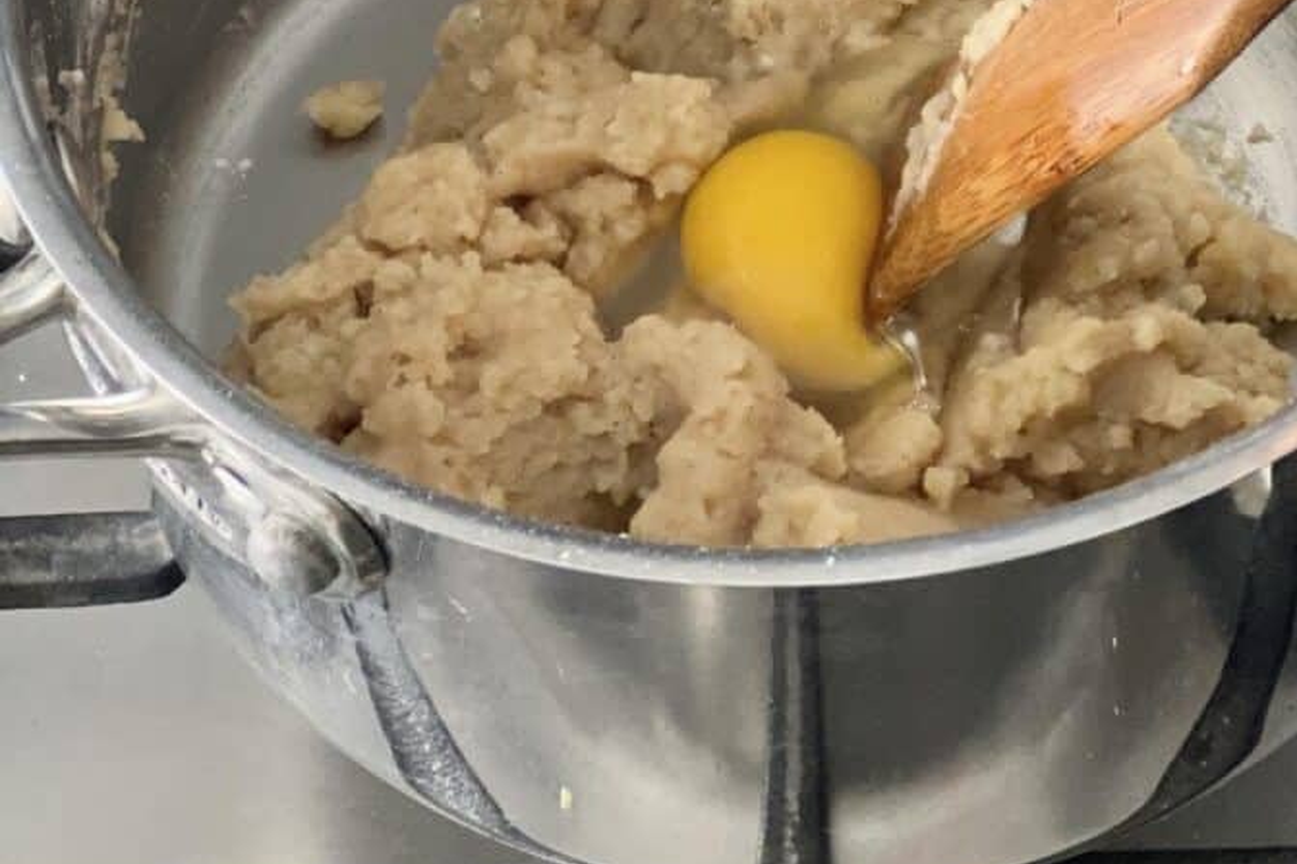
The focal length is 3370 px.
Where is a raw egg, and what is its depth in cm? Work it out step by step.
Location: (793, 254)
Endpoints: (750, 136), (839, 389)
Apparent size = sqrt((839 - 750)^2 + (389 - 136)^2) = 268 px
Physical size ≈ 3.9 cm
Depth = focal length * physical size / apparent size = 3370 * 3.9 / 268 = 49.0 cm
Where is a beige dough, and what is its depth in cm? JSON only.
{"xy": [613, 167], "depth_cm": 49.8}
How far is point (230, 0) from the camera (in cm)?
54.3
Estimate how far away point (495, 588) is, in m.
0.38
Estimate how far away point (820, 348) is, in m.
0.49
